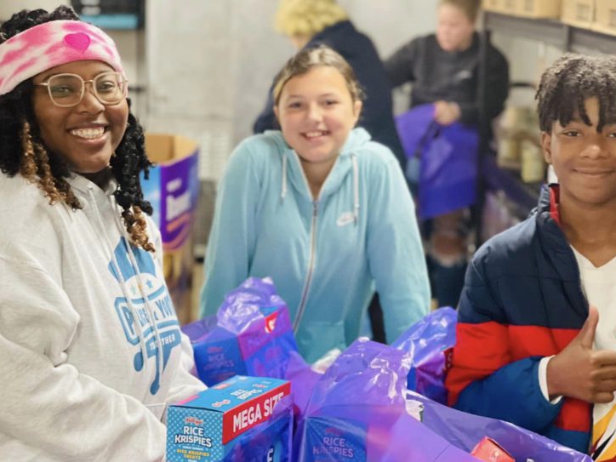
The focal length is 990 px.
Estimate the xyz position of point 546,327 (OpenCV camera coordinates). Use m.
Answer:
(0.51, 0.20, 2.10)

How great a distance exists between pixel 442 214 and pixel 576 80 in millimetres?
3164

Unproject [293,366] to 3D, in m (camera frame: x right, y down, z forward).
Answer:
(-0.04, 0.34, 2.47)

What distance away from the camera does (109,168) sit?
7.02ft

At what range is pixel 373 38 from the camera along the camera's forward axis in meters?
5.56

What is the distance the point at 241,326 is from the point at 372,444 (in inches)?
25.4

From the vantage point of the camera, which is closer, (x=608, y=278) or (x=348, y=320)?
(x=608, y=278)

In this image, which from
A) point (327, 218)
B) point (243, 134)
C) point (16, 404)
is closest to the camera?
point (16, 404)

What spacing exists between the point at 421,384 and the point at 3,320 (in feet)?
3.26

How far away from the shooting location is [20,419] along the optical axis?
1.83 m

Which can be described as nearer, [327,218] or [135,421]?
[135,421]

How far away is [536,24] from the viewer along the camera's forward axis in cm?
381

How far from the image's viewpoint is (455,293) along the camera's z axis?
4.96m

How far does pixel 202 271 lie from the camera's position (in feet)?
19.9

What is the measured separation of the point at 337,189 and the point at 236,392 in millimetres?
1166

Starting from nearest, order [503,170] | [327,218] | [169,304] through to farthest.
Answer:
[169,304] → [327,218] → [503,170]

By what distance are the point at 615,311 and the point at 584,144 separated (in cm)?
35

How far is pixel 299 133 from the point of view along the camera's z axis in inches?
116

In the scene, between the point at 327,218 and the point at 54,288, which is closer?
the point at 54,288

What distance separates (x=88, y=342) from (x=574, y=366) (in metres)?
0.98

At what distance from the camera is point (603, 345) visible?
206 centimetres

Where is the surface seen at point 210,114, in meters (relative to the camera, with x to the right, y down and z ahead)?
(-0.60, -0.71, 6.05)

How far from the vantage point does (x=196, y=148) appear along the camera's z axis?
430 cm
